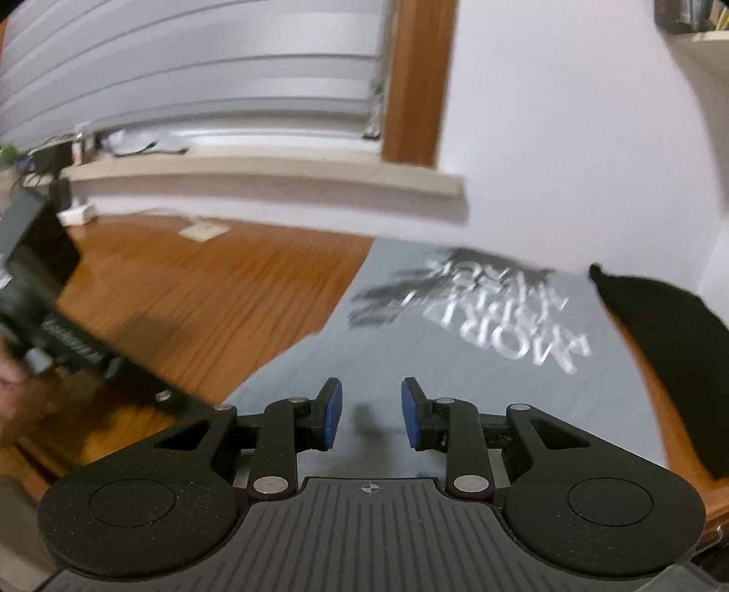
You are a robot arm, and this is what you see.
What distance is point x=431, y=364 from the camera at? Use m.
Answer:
0.215
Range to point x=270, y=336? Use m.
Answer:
0.269
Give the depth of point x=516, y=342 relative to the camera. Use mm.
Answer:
241
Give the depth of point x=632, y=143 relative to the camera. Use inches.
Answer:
13.4
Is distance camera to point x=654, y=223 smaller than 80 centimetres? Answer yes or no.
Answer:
Yes
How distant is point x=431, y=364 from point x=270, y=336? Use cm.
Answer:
13.4
